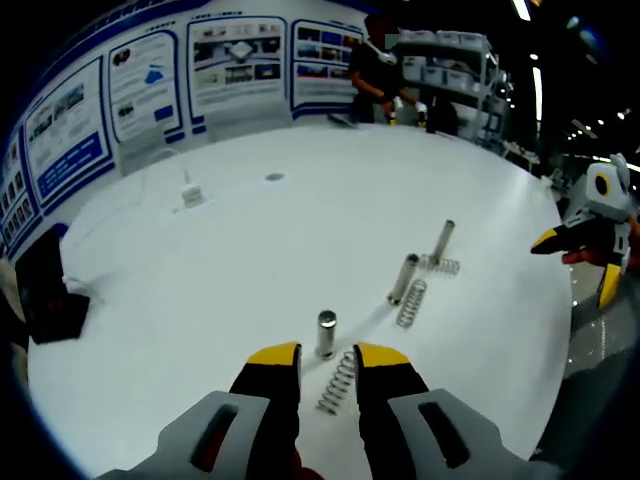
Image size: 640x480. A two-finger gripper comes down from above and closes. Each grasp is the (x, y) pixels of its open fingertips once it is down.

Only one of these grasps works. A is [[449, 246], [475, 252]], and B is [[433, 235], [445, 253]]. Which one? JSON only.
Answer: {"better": "B", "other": "finger_hits_object"}

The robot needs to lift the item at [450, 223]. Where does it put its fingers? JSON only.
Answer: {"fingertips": [[431, 242], [452, 245]]}

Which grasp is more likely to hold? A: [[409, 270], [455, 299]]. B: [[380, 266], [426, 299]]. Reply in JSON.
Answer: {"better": "B", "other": "slips"}

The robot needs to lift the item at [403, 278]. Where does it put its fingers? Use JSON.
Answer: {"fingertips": [[398, 260], [413, 308]]}

